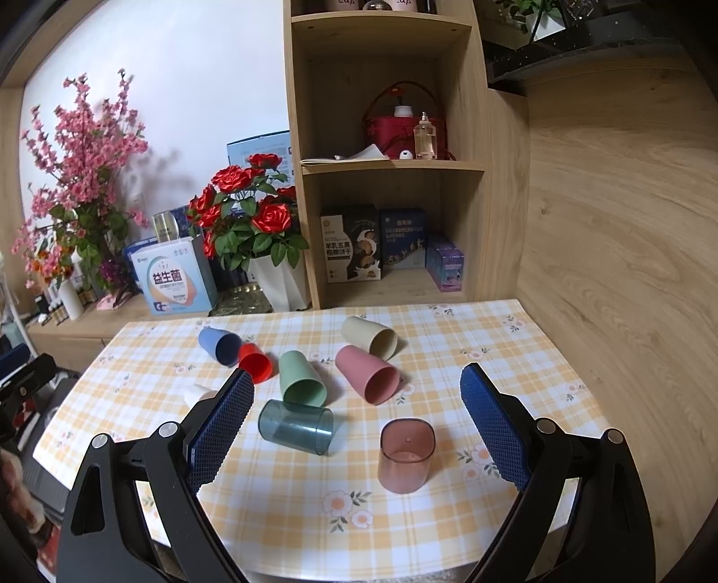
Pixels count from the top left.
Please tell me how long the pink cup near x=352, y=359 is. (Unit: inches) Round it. It comes to about 5 inches.
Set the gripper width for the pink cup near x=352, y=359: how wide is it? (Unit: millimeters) About 61 millimeters, judging by the image.
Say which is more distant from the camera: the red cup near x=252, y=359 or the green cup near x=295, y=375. Looks like the red cup.
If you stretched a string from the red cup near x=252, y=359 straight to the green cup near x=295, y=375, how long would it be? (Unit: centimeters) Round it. I get 13 centimeters.
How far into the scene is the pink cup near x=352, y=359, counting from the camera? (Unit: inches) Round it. Its depth is about 18 inches.
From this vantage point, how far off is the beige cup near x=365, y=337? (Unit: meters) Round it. The depth is 0.50 meters.
